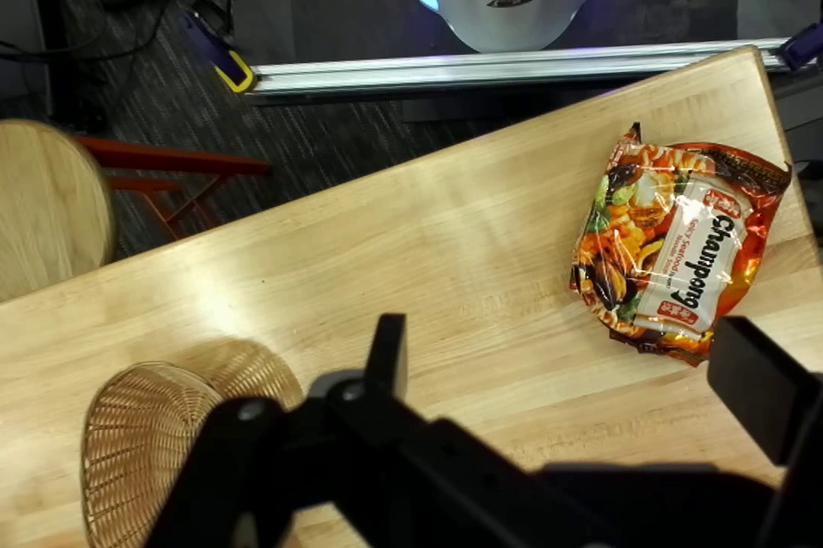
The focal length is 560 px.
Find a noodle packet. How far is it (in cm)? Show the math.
Pixel: (686, 200)
Opposite edges: (632, 345), (710, 144)
Size in the image = sqrt((710 - 632)^2 + (345 - 144)^2) = 216 px
Actual size: about 16.1 cm
Distance = focal length * actual size / size in the image = 560 * 16.1 / 216 = 41.7 cm
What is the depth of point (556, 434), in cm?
48.0
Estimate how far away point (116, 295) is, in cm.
52.6
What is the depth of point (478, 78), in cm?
53.3
